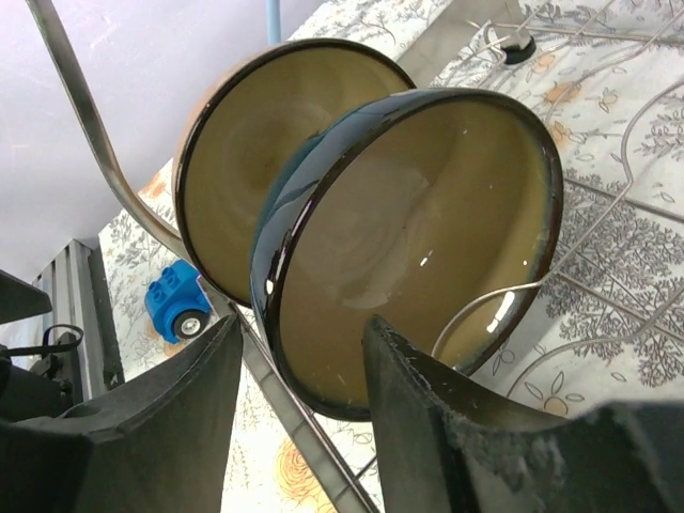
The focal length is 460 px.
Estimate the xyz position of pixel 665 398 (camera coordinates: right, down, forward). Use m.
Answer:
(0.128, 0.057, 0.193)

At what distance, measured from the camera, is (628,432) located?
3.3 cm

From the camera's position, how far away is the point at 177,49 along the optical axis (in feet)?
1.877

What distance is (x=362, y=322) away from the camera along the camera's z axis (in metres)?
0.198

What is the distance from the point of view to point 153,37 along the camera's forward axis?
0.553 m

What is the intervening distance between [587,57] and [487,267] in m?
0.199

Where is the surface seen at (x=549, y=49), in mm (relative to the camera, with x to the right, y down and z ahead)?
(144, -144, 334)

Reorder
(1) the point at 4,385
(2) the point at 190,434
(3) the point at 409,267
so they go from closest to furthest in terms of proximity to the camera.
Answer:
1. (2) the point at 190,434
2. (3) the point at 409,267
3. (1) the point at 4,385

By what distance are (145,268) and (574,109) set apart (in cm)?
40.3

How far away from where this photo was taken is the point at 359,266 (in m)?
0.195

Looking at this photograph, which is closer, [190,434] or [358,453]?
[190,434]

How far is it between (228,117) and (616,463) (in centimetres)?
18.3

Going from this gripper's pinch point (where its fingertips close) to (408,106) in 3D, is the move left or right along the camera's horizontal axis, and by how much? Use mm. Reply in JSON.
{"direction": "right", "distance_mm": 32}

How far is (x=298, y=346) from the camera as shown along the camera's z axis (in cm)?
15.5

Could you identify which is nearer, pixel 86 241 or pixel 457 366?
pixel 457 366

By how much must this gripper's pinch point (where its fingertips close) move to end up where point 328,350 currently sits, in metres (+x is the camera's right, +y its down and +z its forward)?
(0.008, 0.015, 0.027)

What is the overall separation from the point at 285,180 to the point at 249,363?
0.209m

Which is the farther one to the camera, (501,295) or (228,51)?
(228,51)

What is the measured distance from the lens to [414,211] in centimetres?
19.8

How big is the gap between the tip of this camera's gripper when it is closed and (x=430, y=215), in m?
0.081

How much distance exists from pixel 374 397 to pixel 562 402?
5.26 inches

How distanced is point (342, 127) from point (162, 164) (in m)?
0.560

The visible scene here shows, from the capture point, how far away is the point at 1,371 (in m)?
0.339

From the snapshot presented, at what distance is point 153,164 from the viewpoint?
24.46 inches

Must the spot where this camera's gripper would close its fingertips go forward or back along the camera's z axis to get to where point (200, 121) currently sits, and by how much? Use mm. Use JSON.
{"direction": "forward", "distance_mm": 23}

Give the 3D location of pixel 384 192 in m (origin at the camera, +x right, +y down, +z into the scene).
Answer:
(0.016, -0.025, 0.187)

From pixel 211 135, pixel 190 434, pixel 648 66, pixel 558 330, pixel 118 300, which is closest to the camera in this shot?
pixel 190 434
